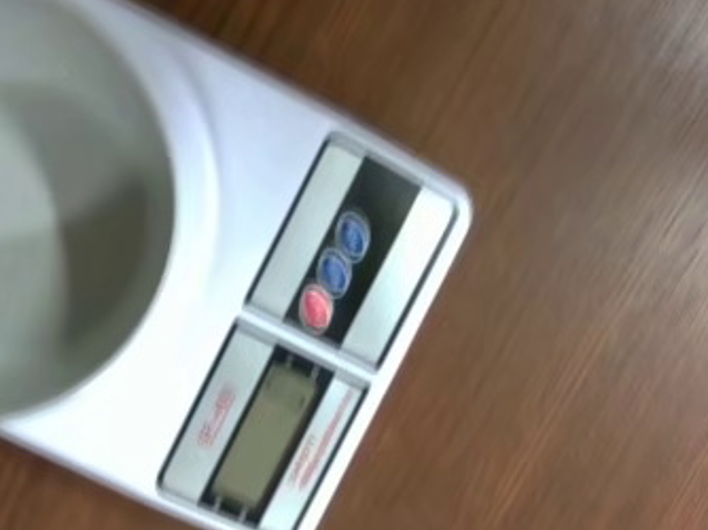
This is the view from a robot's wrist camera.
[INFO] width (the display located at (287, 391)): 2.0 centimetres
